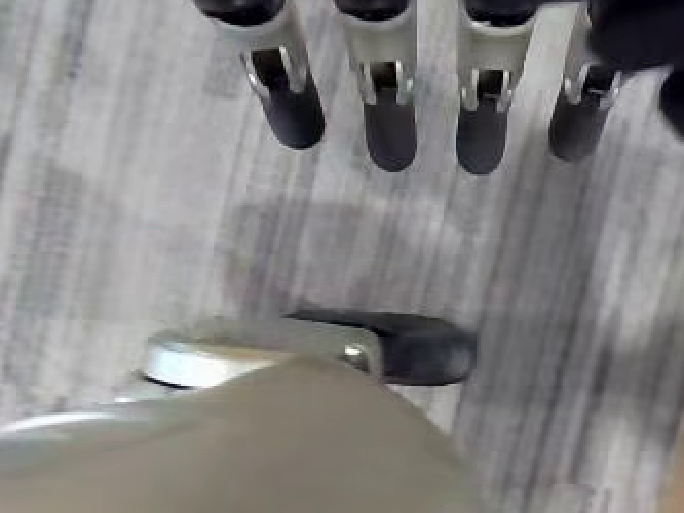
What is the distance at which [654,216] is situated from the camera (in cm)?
59.6

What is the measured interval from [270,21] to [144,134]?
0.452 metres

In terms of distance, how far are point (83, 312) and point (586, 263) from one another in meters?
0.449

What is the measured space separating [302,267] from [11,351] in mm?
245

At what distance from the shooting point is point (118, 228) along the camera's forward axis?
0.568m

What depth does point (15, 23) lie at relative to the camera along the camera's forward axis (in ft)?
1.865

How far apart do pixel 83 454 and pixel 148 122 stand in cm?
46.4

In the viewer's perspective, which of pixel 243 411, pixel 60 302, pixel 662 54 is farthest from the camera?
pixel 60 302

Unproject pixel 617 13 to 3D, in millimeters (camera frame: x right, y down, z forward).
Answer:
(28, -24, 64)

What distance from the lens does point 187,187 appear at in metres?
0.571

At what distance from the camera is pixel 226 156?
573mm

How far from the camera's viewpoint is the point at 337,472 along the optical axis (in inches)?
6.09

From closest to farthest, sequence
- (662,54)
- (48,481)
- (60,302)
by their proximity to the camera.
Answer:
(662,54) → (48,481) → (60,302)

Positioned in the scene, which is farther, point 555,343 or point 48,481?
point 555,343

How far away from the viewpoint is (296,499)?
5.56 inches

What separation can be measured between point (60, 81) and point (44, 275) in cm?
15.8

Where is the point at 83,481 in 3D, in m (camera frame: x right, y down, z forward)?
(-0.051, 0.045, 0.133)

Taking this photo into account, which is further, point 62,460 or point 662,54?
point 62,460

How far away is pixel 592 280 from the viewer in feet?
1.945

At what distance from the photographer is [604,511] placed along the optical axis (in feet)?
1.940

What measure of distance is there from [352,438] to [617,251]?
1.640 ft

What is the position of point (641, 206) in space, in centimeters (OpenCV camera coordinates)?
(28.8, -4.9, 59.5)

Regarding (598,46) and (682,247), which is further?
(682,247)
